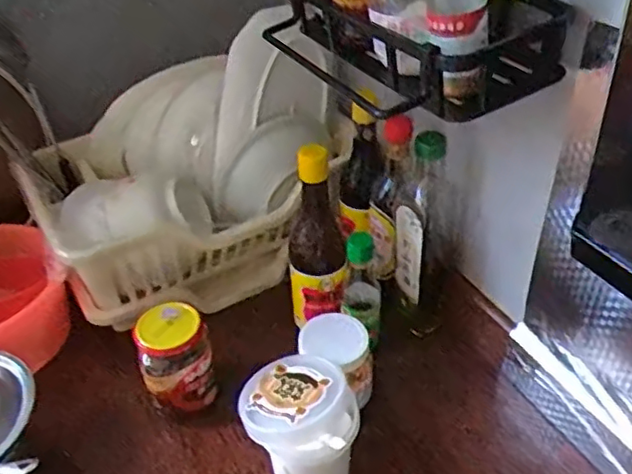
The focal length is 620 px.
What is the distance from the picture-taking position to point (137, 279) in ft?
2.477

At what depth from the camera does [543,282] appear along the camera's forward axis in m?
0.640

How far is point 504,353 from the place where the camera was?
707 millimetres

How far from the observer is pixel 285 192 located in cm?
79.1

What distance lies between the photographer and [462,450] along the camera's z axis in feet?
2.193

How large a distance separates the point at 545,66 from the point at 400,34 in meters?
0.124

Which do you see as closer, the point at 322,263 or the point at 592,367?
the point at 592,367

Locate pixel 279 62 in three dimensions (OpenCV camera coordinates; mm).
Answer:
(-44, -210, 750)

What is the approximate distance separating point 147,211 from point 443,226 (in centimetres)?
35.1

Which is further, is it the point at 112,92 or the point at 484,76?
the point at 112,92

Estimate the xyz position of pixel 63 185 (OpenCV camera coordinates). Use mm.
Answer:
(-353, -72, 872)

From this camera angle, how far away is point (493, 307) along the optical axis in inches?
27.60

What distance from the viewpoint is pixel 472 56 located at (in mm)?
464

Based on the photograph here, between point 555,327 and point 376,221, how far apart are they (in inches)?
9.31

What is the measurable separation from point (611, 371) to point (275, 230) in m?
0.419

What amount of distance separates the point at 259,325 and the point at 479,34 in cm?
52.9

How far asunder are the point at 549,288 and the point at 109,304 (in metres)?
0.513

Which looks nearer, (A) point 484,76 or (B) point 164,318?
(A) point 484,76

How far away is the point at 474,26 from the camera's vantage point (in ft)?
1.501

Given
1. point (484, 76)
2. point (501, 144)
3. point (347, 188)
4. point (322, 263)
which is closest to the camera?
point (484, 76)

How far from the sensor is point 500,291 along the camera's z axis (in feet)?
2.250

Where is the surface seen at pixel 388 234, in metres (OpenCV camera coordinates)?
(0.088, -0.003, 0.753)

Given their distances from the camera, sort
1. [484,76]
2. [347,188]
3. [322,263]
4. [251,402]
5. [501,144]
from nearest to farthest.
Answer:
1. [484,76]
2. [251,402]
3. [501,144]
4. [322,263]
5. [347,188]
